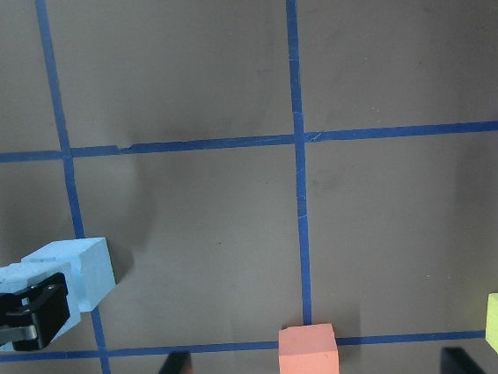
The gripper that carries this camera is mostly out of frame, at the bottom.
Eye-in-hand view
**Question:** Ignoring left-right and up-down, how far ahead of the fingers along the gripper's axis is the block at <310, 371> in cm? Format: JSON
**Answer:** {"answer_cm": 24.7}

**Question:** In the wrist image, what vertical offset does the block at <310, 371> have from the end effector's pointing axis in cm? Format: JSON Count up as positive.
**Answer:** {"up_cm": -13.6}

